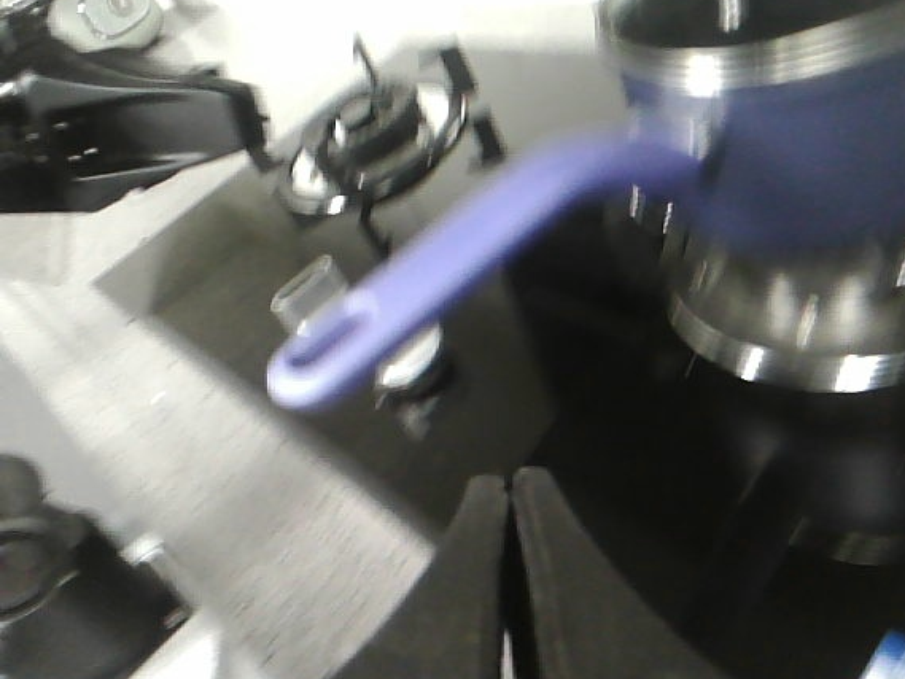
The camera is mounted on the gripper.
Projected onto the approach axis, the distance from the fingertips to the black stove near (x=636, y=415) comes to 23.0 cm.
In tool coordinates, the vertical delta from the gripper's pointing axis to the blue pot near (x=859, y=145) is 3.3 cm up.
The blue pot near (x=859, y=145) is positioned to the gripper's right.
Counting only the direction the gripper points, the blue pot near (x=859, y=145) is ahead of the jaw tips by 16.7 cm.
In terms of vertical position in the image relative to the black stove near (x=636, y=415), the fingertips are further down.
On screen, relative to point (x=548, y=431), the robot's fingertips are lower.
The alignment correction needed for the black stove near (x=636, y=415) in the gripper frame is 6.1 cm right and 10.2 cm down.
